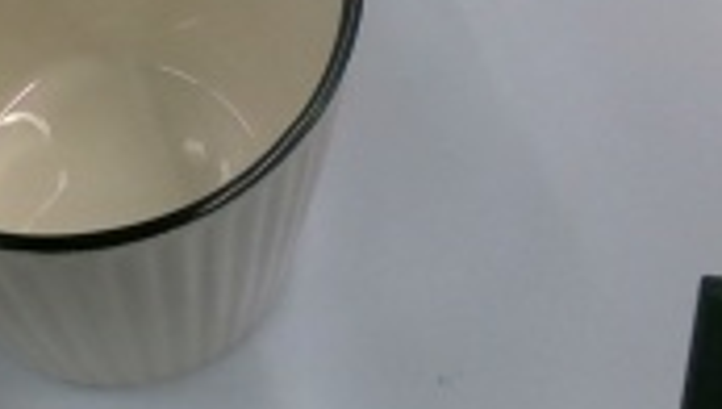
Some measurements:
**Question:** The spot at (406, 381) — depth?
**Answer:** 21.3 centimeters

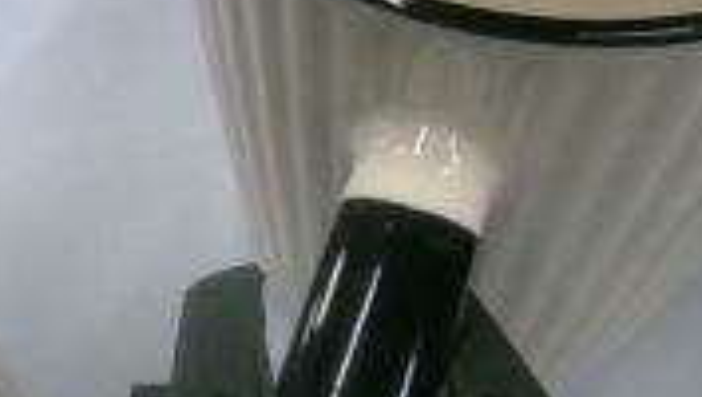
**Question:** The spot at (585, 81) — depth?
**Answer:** 7.8 centimeters

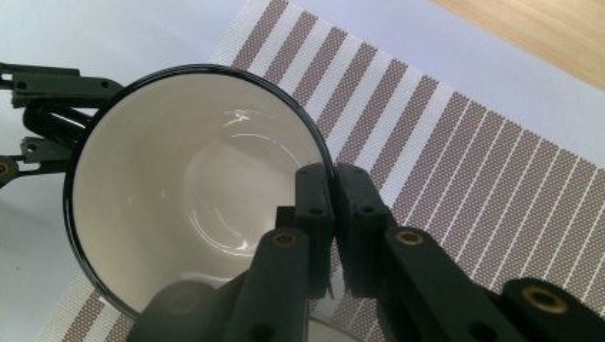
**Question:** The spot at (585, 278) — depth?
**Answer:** 19.1 centimeters

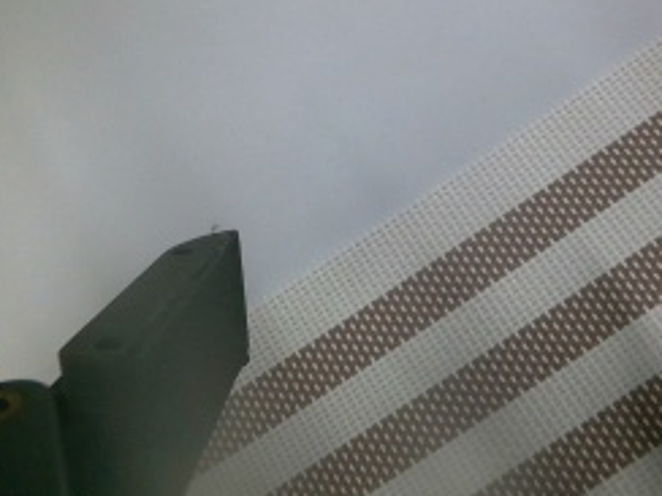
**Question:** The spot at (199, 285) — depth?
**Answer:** 8.0 centimeters

